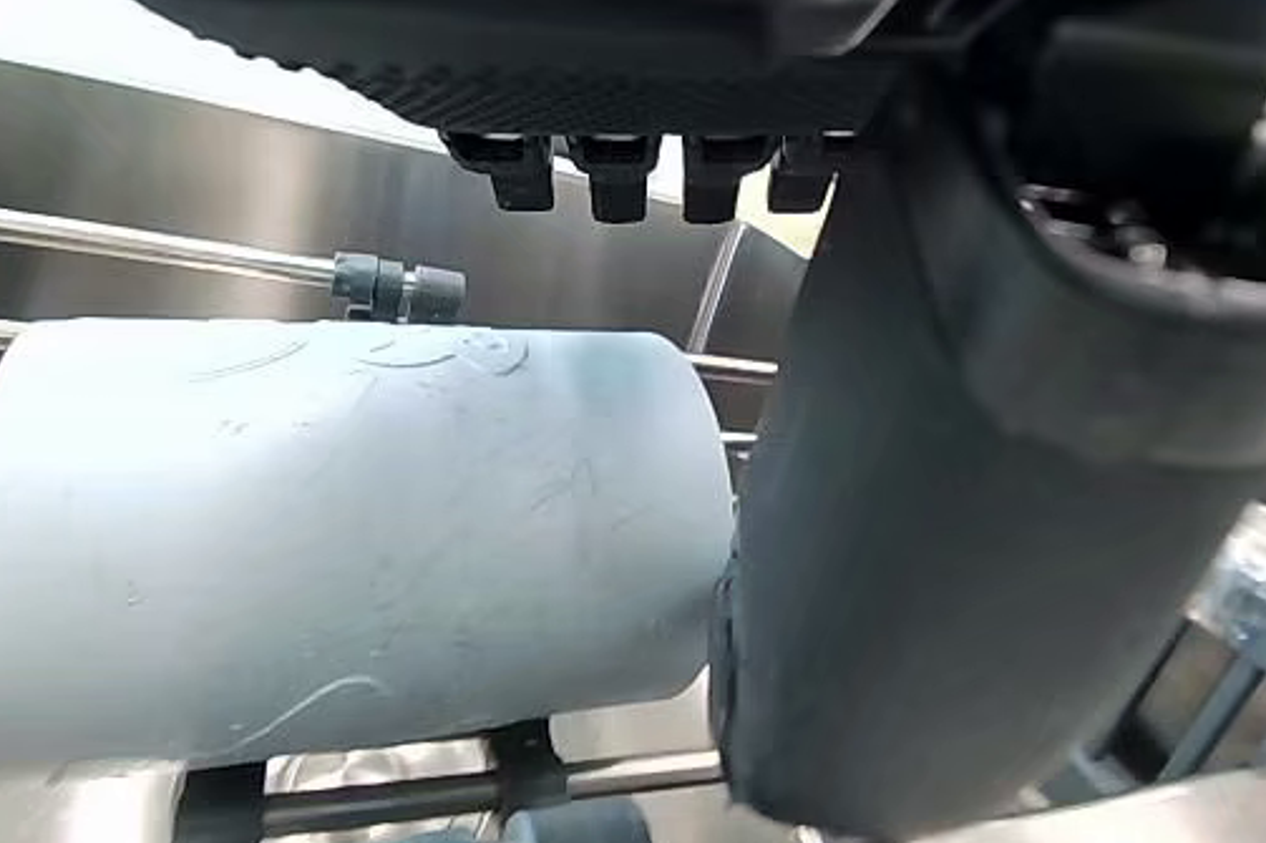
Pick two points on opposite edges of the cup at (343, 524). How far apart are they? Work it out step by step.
Actual span ≈ 6.9 cm
Edges: (343, 323), (343, 748)
Span in the image = 748 - 323 = 425 px
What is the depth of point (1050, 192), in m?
0.051
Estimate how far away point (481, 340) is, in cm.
14.0
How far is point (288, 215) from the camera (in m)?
0.352
